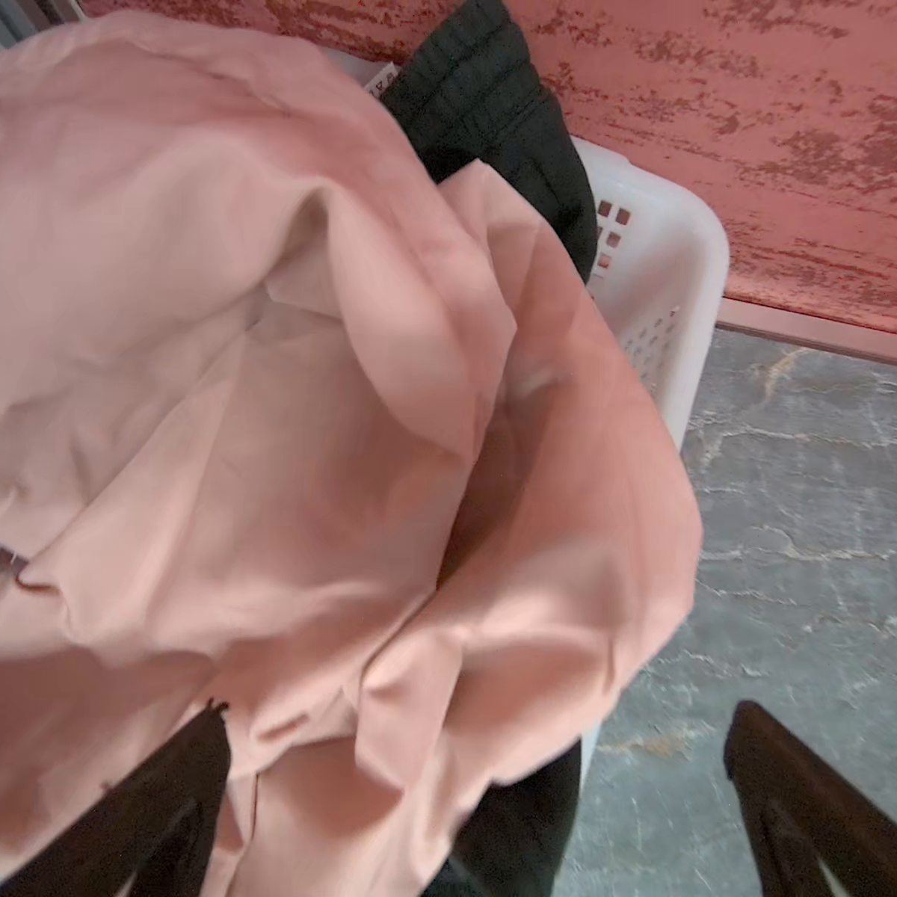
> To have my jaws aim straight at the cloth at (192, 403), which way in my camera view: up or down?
Up.
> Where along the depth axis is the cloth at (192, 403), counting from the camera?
Approx. 17 centimeters.
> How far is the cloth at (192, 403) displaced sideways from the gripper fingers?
Left 10 centimeters.
